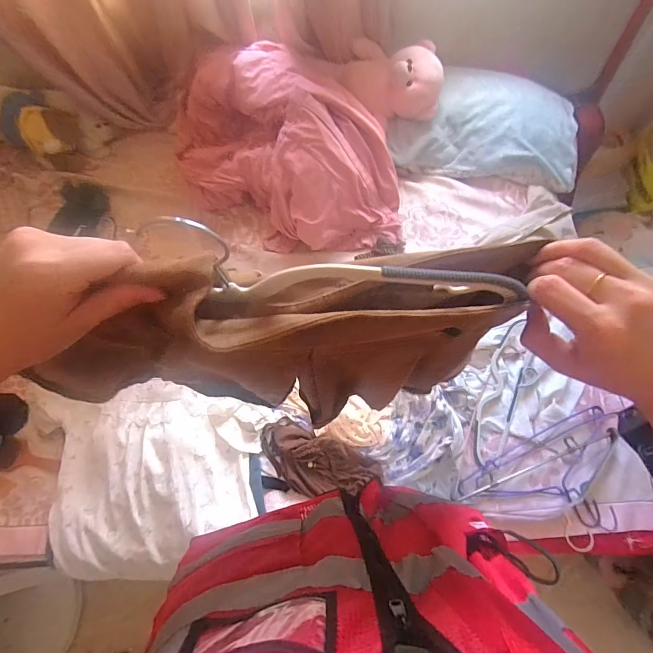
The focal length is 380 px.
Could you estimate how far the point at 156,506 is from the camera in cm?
85.7

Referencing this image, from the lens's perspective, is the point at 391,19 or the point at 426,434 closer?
the point at 426,434

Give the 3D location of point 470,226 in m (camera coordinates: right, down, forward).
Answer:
(0.446, -0.309, 1.158)

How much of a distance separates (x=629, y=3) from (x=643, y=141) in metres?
0.559

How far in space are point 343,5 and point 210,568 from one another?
127.2 centimetres

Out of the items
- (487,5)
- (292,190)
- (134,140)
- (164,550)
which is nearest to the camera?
(164,550)

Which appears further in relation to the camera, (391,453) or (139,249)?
(139,249)

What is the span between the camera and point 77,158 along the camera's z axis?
1.259 m

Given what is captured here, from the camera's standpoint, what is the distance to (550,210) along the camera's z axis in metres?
1.124

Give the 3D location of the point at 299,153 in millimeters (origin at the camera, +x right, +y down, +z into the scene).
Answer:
(-71, -454, 988)

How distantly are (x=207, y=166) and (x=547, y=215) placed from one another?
1.047 meters

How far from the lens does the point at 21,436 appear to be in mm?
944

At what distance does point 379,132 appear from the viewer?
41.75 inches

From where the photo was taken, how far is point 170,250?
115.3cm

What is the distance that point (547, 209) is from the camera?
3.669 ft

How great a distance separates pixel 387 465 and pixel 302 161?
0.793 m

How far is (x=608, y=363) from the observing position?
0.241 m

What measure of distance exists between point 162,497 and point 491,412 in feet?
2.657

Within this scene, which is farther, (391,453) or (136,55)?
(136,55)

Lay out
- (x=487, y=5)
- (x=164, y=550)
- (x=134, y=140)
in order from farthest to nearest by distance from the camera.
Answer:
(x=134, y=140)
(x=487, y=5)
(x=164, y=550)

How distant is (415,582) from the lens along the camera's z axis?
0.300 m

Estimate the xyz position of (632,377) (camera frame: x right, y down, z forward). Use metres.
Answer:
(0.195, 0.032, 0.240)

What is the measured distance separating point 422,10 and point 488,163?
0.495 m
